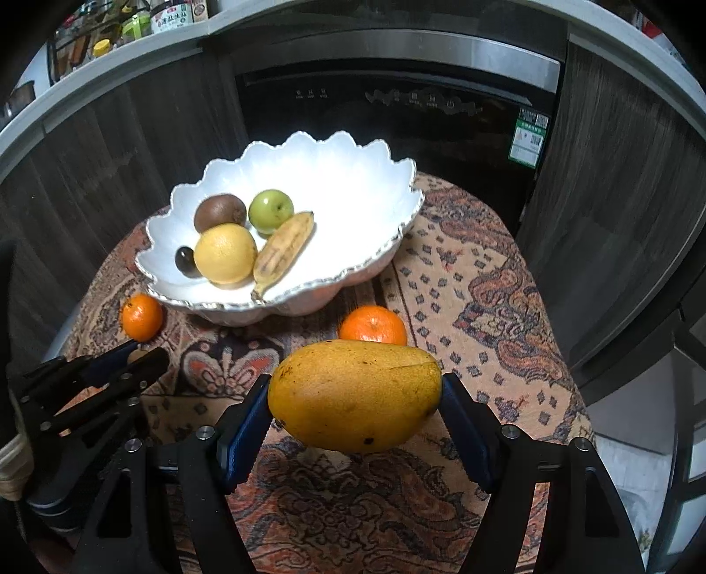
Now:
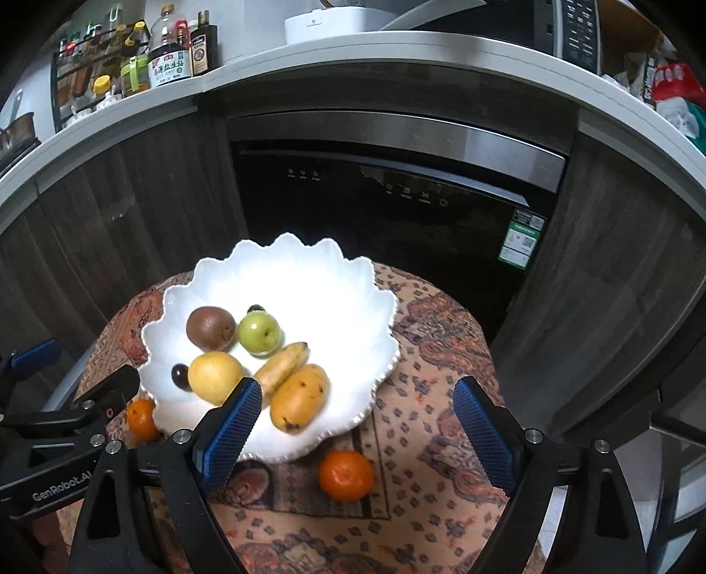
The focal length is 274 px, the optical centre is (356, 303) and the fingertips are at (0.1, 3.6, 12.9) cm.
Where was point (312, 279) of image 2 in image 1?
[325, 170]
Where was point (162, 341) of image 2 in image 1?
[167, 232]
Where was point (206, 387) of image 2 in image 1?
[212, 255]
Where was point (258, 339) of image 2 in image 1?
[271, 212]
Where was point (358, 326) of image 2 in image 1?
[376, 198]
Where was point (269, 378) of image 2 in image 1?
[282, 241]
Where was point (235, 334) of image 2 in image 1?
[246, 216]
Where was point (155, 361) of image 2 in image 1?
[158, 250]
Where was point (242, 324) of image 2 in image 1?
[253, 201]
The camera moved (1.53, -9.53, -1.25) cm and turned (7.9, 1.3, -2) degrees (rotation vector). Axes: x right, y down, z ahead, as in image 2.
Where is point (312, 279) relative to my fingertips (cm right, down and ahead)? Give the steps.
Same point in image 1: (325, 170)
Lens distortion: too large to triangulate
Estimated depth ≈ 34.7 cm
Right of the camera = (x − centre x) × depth ÷ focal length = (312 − 356) × 34.7 ÷ 274 = -5.6 cm
Down from the camera = (y − centre y) × depth ÷ focal length = (279 − 303) × 34.7 ÷ 274 = -3.0 cm
Offset = (right, down, depth) − fingertips = (-5.6, -3.0, 34.7) − (0.1, 3.6, 12.9) = (-5.7, -6.6, 21.8) cm
Would closing now pinch that exact spot? no
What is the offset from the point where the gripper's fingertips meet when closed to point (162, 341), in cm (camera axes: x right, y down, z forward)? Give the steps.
Same point in image 1: (167, 232)
Lens distortion: too large to triangulate
Estimated depth ≈ 25.9 cm
Right of the camera ≈ -22.9 cm
Down from the camera ≈ 4.4 cm
Offset = (right, down, depth) − fingertips = (-22.9, 4.4, 25.9) − (0.1, 3.6, 12.9) = (-23.0, 0.8, 13.0) cm
Would closing now pinch that exact spot? no
